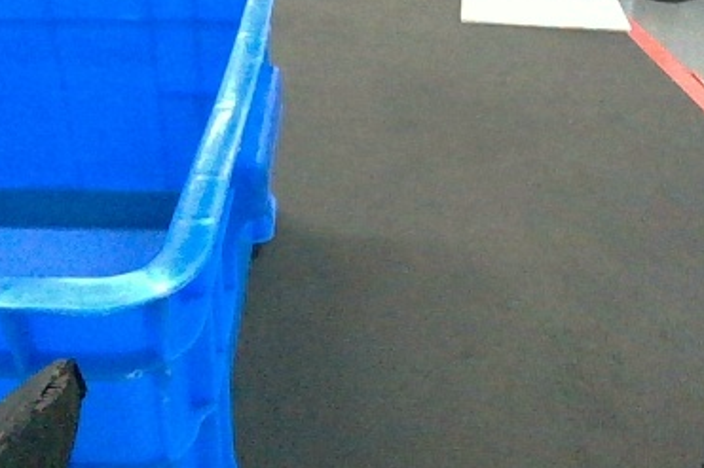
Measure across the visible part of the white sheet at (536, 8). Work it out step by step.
Actual span ~ 21.3 cm
Endpoints: (462, 4), (625, 14)
Span in pixels = sqrt((625 - 462)**2 + (14 - 4)**2) = 163 px
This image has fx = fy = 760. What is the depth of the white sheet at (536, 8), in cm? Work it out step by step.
Depth = focal length * actual span / span in pixels = 760 * 21.3 / 163 = 99.3 cm
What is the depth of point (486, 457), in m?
0.363
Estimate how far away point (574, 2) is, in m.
1.040
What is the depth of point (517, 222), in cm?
55.8
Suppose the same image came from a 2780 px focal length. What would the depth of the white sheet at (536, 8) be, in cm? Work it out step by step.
Depth = focal length * actual span / span in pixels = 2780 * 21.3 / 163 = 363.3 cm
